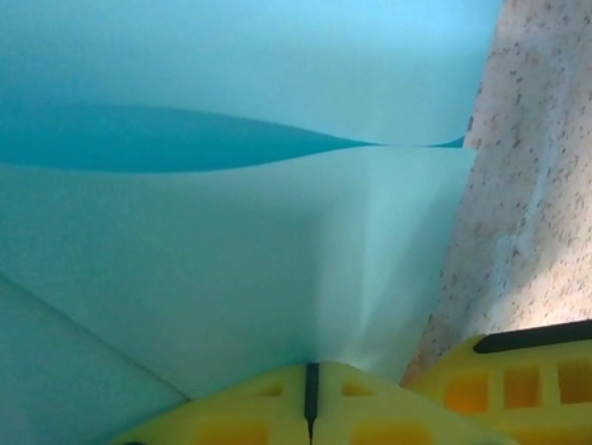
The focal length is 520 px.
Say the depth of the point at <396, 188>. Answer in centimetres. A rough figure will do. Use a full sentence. The point at <396, 188> lies at roughly 9 cm from the camera.
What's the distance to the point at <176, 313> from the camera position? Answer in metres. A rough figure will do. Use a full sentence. The camera is separated from the point at <176, 313> by 0.07 m.
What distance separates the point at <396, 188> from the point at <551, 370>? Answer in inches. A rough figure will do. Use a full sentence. The point at <551, 370> lies at a distance from the point at <396, 188> of about 2 in.
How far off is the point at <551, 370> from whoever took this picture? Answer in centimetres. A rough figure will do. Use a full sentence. From the viewpoint of this photo, the point at <551, 370> is 10 cm away.
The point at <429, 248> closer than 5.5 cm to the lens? No
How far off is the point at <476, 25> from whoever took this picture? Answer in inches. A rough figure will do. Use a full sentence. The point at <476, 25> appears at a camera distance of 4 in.
